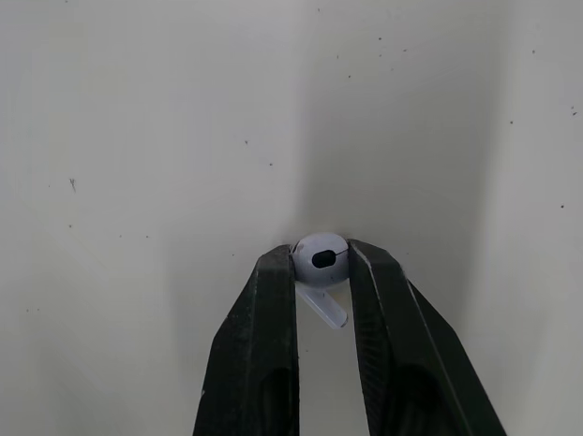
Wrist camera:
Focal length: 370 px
- Could you estimate how far the spot at pixel [216, 85] is from the camera in cm? Format: JSON
- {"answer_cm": 9.2}
- What's the distance to the spot at pixel [334, 218] from the camera position in cm? Format: JSON
- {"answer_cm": 10.3}
- How far is the spot at pixel [509, 108] away from the spot at pixel [170, 231] in cm? Format: JSON
- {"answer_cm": 9.7}
- Any idea how far the spot at pixel [142, 238] is from the spot at pixel [295, 161] in cm? Format: JSON
- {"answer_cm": 4.9}
- what depth is the spot at pixel [142, 238] at
In cm, please. Format: JSON
- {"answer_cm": 10.4}
- Estimate the camera's range to the spot at pixel [295, 161]. In cm, please. Format: JSON
- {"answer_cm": 9.8}
